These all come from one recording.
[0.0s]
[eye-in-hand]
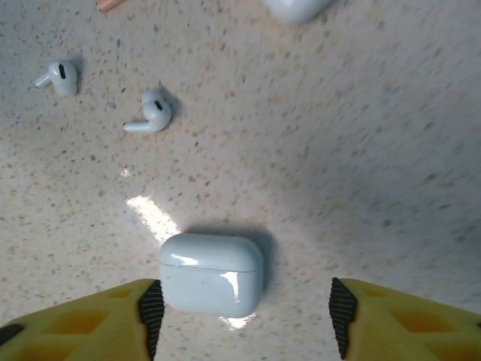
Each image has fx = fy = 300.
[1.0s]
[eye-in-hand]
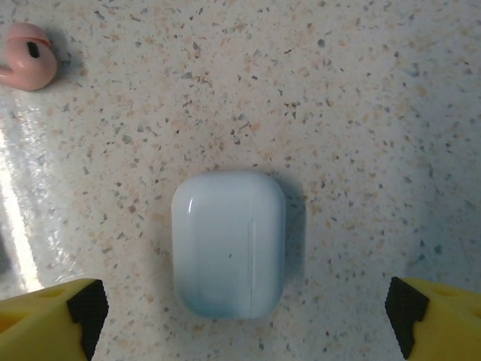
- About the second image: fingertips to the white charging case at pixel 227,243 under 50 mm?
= Yep
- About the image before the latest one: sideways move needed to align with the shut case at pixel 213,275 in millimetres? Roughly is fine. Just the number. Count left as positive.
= +17
